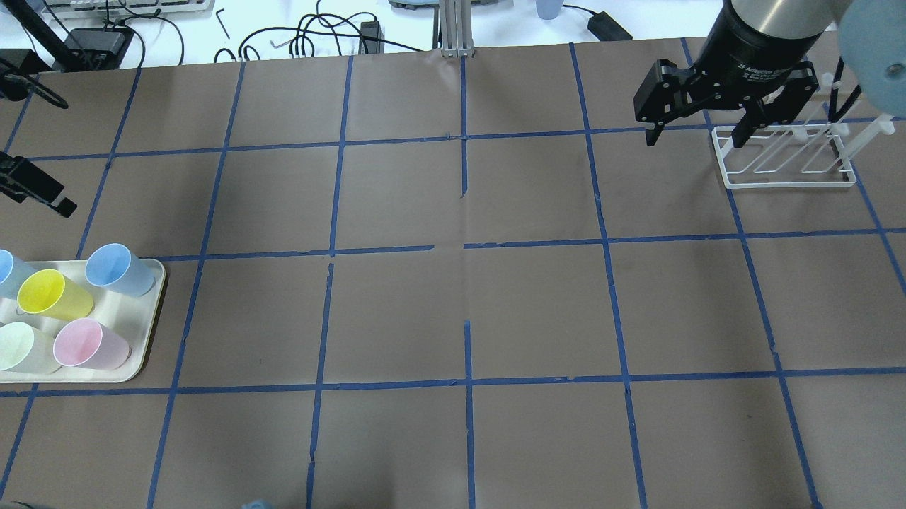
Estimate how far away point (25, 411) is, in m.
0.802
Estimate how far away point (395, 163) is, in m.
0.964
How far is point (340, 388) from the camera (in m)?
0.794
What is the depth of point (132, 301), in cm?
87.1
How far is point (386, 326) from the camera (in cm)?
83.1
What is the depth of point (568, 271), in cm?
85.8
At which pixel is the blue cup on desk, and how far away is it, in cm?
(546, 9), 117.6 cm
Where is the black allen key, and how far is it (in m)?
(220, 10), 1.290 m
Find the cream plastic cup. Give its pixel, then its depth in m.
(24, 348), 0.773 m
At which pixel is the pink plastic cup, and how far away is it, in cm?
(85, 342), 80.6 cm
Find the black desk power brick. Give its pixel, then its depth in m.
(600, 24), 1.159 m
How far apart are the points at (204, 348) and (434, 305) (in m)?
0.394
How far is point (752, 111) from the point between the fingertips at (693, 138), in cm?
7.6
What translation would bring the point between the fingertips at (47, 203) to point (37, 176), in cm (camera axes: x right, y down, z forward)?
5.7, -2.3, -8.4
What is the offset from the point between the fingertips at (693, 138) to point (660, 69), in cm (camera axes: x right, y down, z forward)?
-7.2, -4.2, -8.6
